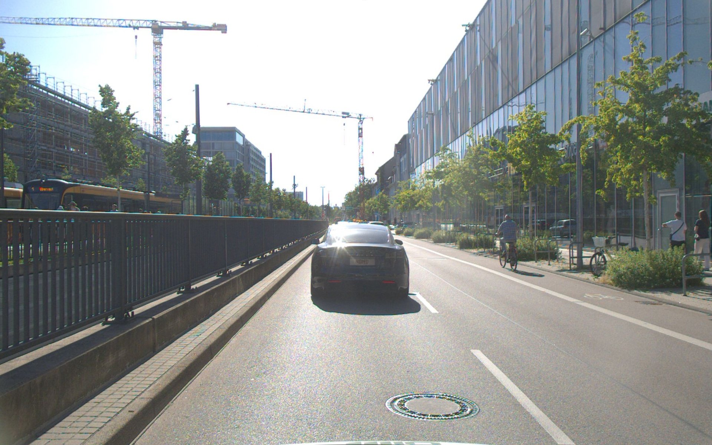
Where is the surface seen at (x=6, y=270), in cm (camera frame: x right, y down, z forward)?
(-226, 31, 380)

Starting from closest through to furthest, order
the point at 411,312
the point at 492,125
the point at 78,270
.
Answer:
the point at 78,270
the point at 411,312
the point at 492,125

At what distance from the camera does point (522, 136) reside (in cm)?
2511

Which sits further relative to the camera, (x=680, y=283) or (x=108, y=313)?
(x=680, y=283)

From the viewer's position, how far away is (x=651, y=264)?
564 inches

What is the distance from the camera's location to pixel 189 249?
8.15 m

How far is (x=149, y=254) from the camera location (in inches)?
254

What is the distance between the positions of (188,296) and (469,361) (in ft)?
11.5

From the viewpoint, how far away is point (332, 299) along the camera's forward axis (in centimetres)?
1113

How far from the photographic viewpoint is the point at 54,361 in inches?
161

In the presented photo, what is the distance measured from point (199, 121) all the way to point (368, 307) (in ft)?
105

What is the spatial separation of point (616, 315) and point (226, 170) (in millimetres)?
36768

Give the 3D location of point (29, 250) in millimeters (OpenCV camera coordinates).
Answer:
(-2239, 205, 4036)

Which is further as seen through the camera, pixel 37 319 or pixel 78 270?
pixel 78 270

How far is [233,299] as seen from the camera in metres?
9.98

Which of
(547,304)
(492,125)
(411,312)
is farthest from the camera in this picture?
(492,125)

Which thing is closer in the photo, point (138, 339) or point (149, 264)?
point (138, 339)

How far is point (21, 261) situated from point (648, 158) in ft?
48.3

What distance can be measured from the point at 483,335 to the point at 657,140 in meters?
8.61

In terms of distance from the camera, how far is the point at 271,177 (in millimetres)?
79314

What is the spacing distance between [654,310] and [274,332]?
22.6ft

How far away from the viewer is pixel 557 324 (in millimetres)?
9029

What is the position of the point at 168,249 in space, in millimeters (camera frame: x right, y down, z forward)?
(-2344, 350, 7270)
